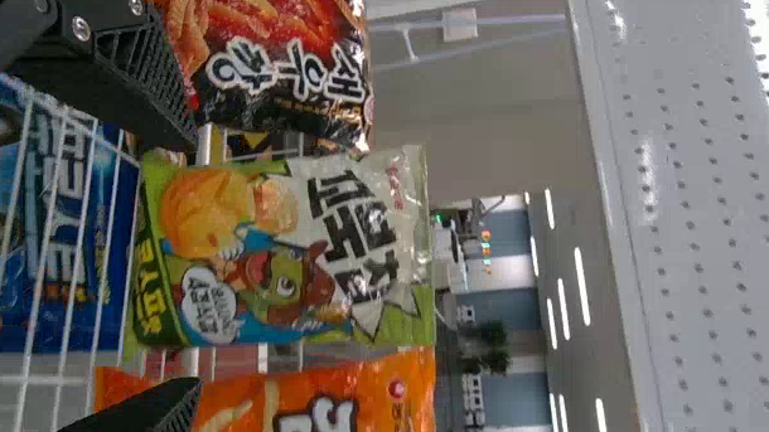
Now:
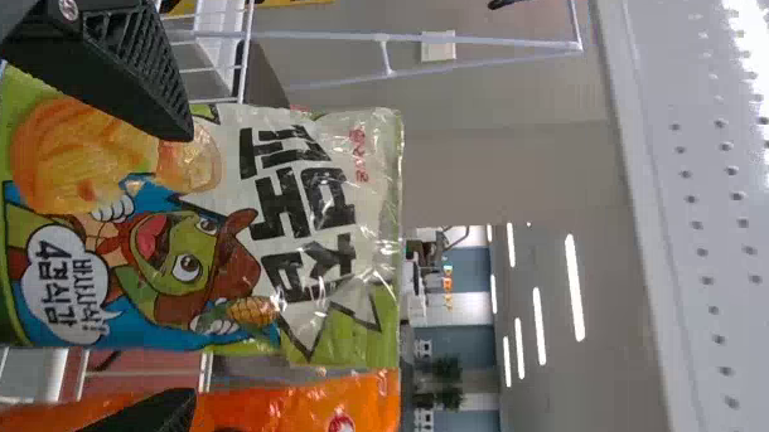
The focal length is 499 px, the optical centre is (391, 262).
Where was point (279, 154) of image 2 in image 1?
[337, 196]
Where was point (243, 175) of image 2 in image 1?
[314, 215]
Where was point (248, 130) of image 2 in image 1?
[313, 180]
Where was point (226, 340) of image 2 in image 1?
[315, 333]
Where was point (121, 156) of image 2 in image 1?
[230, 212]
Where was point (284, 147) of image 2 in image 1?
[340, 190]
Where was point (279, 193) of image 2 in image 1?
[341, 226]
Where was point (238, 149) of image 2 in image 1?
[308, 195]
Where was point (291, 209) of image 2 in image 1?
[351, 237]
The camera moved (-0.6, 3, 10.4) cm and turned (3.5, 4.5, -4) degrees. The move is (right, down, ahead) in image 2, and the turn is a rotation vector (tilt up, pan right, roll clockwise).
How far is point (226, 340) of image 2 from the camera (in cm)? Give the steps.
Match in image 1: (315, 333)
Lens distortion: small
With the camera's turn undone = (315, 333) rotated by (-3.5, -4.5, 4) degrees = (267, 359)
Shift in x = 267 - 226 = 41 px
Pixels from centre = 267 - 391 = -124 px
Depth = (focal length · move right - pixels from centre · move ahead) / shift = (499 · (-0.6) - (-124) · 10.4) / 41 = (-299.4 - (-1289.6)) / 41 = 990.2 / 41 = 24.2 cm
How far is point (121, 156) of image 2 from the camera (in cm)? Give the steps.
Match in image 1: (230, 212)
Lens distortion: small
With the camera's turn undone = (230, 212) rotated by (-3.5, -4.5, 4) degrees = (189, 229)
Shift in y = 229 - 156 = 73 px
Pixels from centre = 229 - 262 = -33 px
Depth = (focal length · move down - pixels from centre · move ahead) / shift = (499 · 3 - (-33) · 10.4) / 73 = (1497 - (-343.2)) / 73 = 1840.2 / 73 = 25.2 cm
